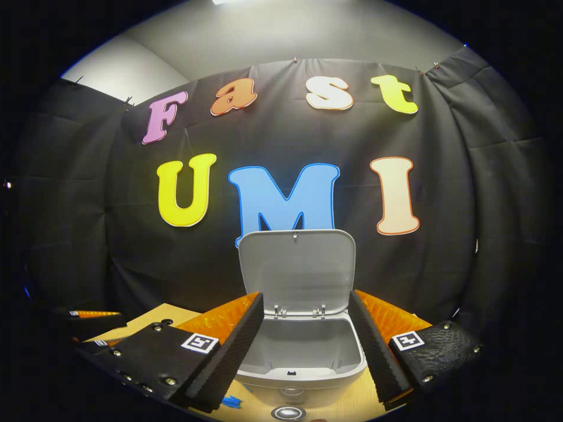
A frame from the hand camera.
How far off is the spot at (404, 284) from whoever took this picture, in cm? 51.6 cm
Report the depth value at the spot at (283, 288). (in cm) 31.5 cm
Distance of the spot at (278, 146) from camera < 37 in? yes
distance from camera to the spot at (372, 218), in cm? 54.0 cm
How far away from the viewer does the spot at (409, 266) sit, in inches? 20.3 in
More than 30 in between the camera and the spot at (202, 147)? no
